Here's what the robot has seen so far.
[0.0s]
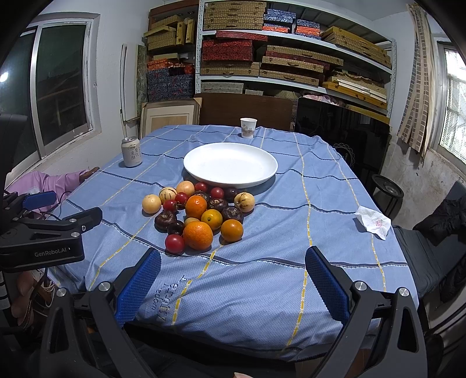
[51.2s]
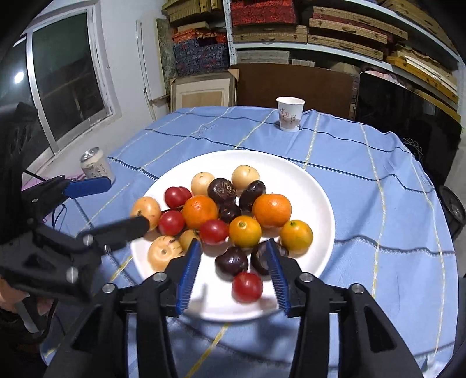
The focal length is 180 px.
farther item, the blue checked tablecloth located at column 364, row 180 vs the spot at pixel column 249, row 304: The blue checked tablecloth located at column 364, row 180.
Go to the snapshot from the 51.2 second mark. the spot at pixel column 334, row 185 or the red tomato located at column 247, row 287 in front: The red tomato located at column 247, row 287.
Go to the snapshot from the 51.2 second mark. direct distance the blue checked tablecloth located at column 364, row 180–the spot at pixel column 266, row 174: 19.9 centimeters.
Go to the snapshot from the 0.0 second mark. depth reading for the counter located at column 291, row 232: 31.7 centimeters.
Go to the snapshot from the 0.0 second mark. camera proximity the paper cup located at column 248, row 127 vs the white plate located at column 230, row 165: The white plate.
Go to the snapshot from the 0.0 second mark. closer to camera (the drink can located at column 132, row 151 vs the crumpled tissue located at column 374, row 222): The crumpled tissue.
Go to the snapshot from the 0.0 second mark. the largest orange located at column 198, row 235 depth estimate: 26.1 centimeters.
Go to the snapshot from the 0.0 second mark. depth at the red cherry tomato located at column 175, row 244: 25.8 centimeters.
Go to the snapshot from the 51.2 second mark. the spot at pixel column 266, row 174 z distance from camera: 28.3 centimeters.
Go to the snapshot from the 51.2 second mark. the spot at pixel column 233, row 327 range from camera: 14.7 centimeters.
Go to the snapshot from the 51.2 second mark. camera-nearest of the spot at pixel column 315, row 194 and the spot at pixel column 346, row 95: The spot at pixel column 315, row 194.
